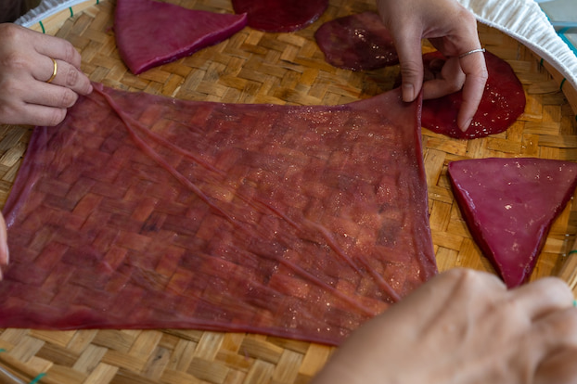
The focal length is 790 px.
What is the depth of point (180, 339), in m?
0.608
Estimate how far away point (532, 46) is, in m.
0.757
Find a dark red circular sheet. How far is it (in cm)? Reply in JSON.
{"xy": [490, 105], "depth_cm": 73.8}
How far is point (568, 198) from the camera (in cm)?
66.5
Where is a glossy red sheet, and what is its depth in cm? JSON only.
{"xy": [211, 218], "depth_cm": 67.5}
